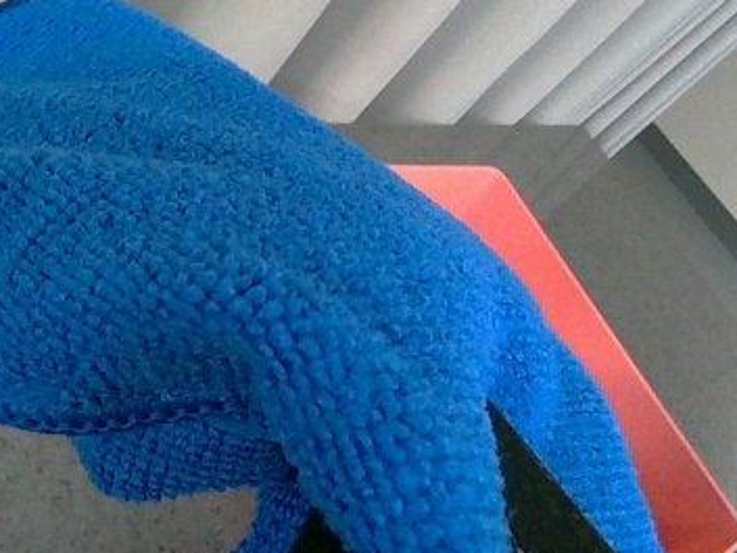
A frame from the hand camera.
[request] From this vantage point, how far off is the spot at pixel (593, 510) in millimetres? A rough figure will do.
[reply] Approximately 117 millimeters.
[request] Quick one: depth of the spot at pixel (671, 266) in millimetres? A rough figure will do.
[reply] Approximately 1041 millimeters.
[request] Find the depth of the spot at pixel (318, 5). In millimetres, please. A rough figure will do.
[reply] Approximately 611 millimeters.
